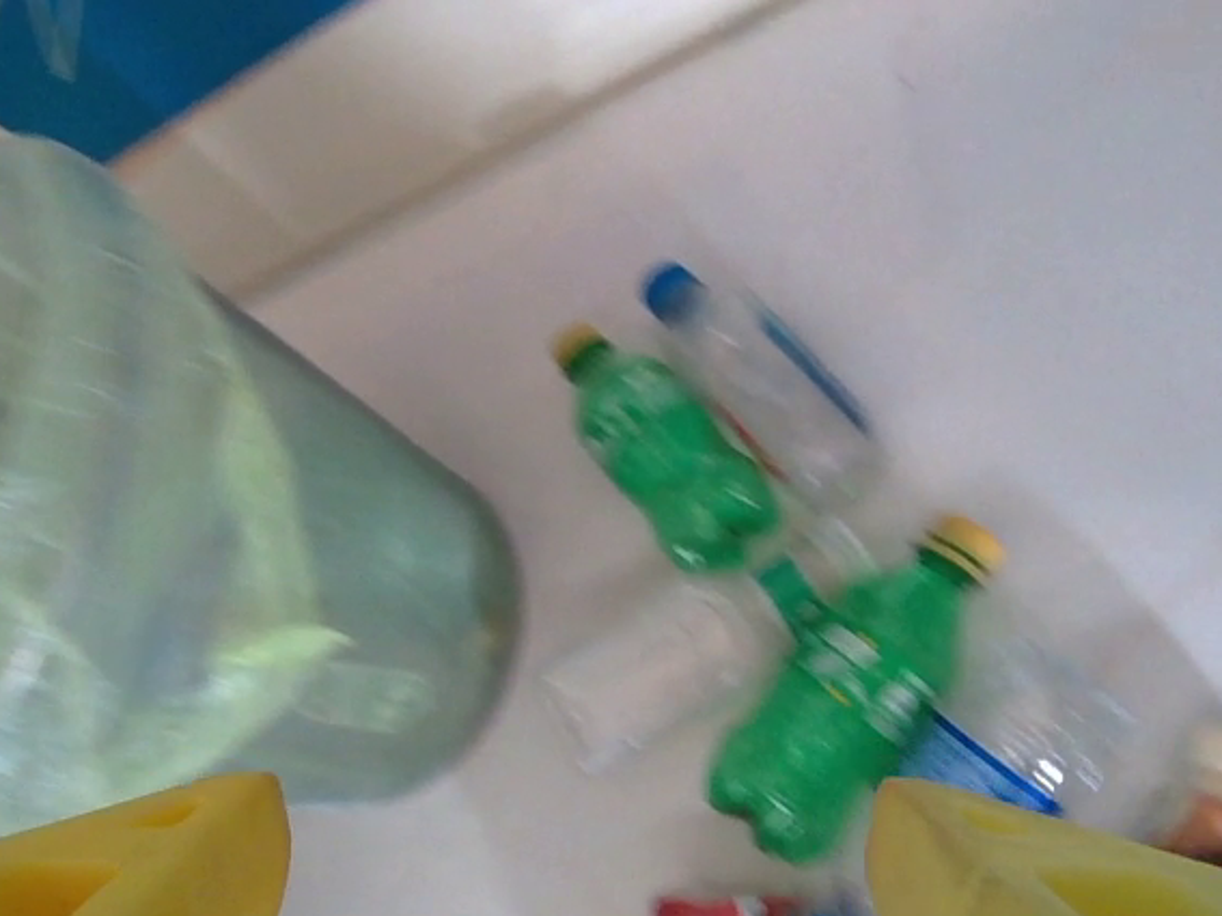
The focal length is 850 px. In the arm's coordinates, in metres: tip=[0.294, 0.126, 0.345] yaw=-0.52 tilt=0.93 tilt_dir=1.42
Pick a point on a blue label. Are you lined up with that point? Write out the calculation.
Blue label: pixel (951, 759)
Going straight down, the gripper lands at: (898, 845)
Error right in the image ≈ 0.029 m
Error up in the image ≈ 0.030 m
Image right, in the arm's axes = (cos(yaw), sin(yaw)) = (cos(-0.52), sin(-0.52)) = (0.868, -0.497)
Image up, in the arm's axes = (-sin(yaw), cos(yaw)) = (0.497, 0.868)
Move = error right × image right + error up × image up = 0.029 × (0.868, -0.497) + 0.030 × (0.497, 0.868) = (0.040, 0.012) m
Goal = tip + move = (0.294, 0.126) + (0.040, 0.012) = (0.334, 0.138) m
Distance to move = √(0.040² + 0.012²) = 0.042 m
Lined up (within 0.02 m)? 0.042 ≥ 0.02, so no
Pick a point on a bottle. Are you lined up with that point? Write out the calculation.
Bottle: pixel (707, 501)
Going straight down, the gripper lands at: (898, 845)
Error right in the image ≈ -0.061 m
Error up in the image ≈ 0.152 m
Image right, in the arm's axes = (cos(yaw), sin(yaw)) = (cos(-0.52), sin(-0.52)) = (0.868, -0.497)
Image up, in the arm's axes = (-sin(yaw), cos(yaw)) = (0.497, 0.868)
Move = error right × image right + error up × image up = -0.061 × (0.868, -0.497) + 0.152 × (0.497, 0.868) = (0.023, 0.162) m
Goal = tip + move = (0.294, 0.126) + (0.023, 0.162) = (0.317, 0.288) m
Distance to move = √(0.023² + 0.162²) = 0.164 m
Lined up (within 0.02 m)? 0.164 ≥ 0.02, so no
